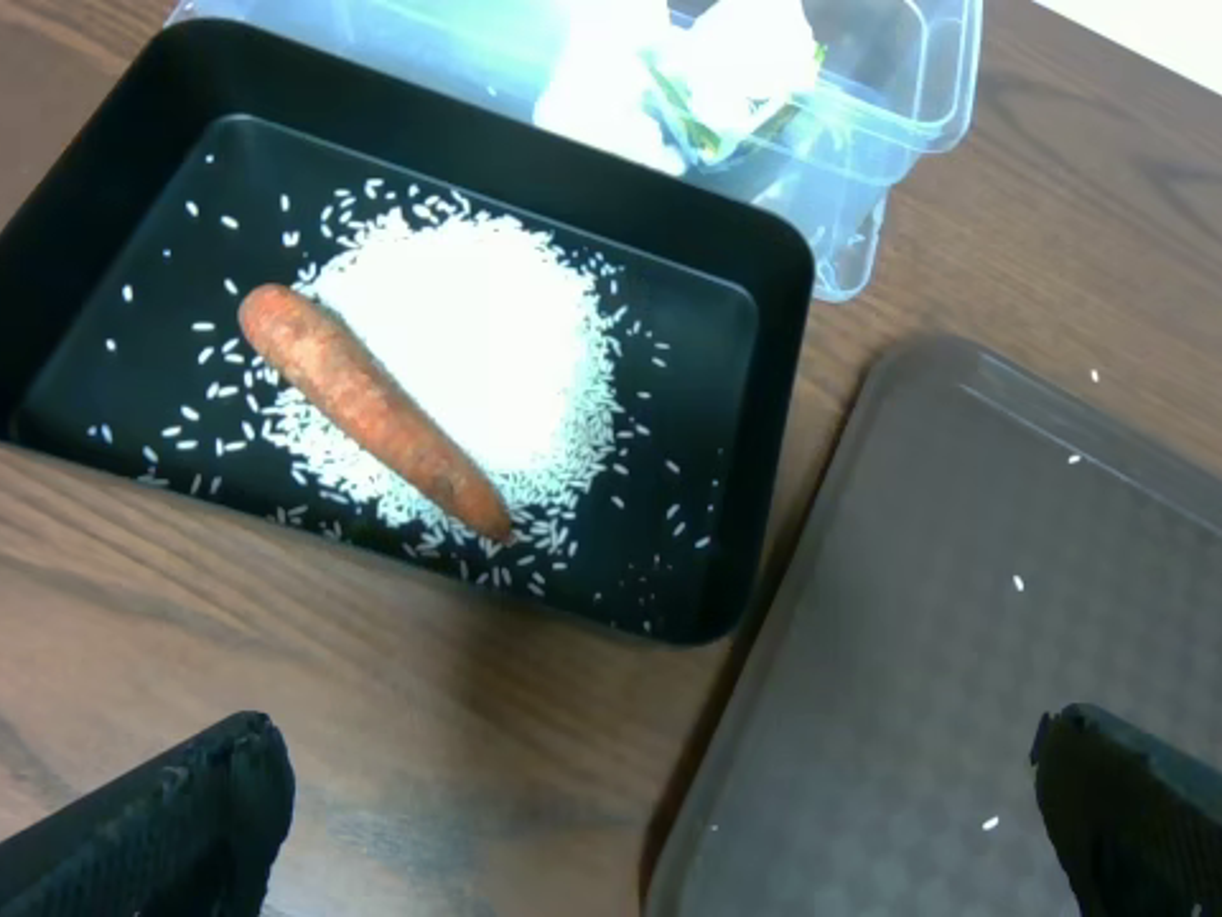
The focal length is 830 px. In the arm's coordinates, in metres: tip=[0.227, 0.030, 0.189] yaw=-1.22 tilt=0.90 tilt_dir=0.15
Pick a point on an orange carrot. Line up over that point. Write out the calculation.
Orange carrot: pixel (299, 334)
Where the gripper would land: (504, 802)
Offset right in the picture ≈ -0.087 m
Offset up in the picture ≈ 0.151 m
Picture right, in the arm's axes = (cos(yaw), sin(yaw)) = (cos(-1.22), sin(-1.22)) = (0.344, -0.939)
Picture up, in the arm's axes = (-sin(yaw), cos(yaw)) = (0.939, 0.344)
Move = offset right × picture right + offset up × picture up = -0.087 × (0.344, -0.939) + 0.151 × (0.939, 0.344) = (0.112, 0.134) m
New position = tip + move = (0.227, 0.030) + (0.112, 0.134) = (0.339, 0.164) m
Length of the move = √(0.112² + 0.134²) = 0.175 m
Lined up before moving (within 0.02 m)? 0.175 ≥ 0.02, so no
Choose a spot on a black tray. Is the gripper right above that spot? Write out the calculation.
Black tray: pixel (240, 118)
Where the gripper would land: (504, 802)
Offset right in the picture ≈ -0.136 m
Offset up in the picture ≈ 0.270 m
Picture right, in the arm's axes = (cos(yaw), sin(yaw)) = (cos(-1.22), sin(-1.22)) = (0.344, -0.939)
Picture up, in the arm's axes = (-sin(yaw), cos(yaw)) = (0.939, 0.344)
Move = offset right × picture right + offset up × picture up = -0.136 × (0.344, -0.939) + 0.270 × (0.939, 0.344) = (0.207, 0.221) m
New position = tip + move = (0.227, 0.030) + (0.207, 0.221) = (0.434, 0.251) m
Length of the move = √(0.207² + 0.221²) = 0.303 m
Lined up (within 0.02 m)? 0.303 ≥ 0.02, so no
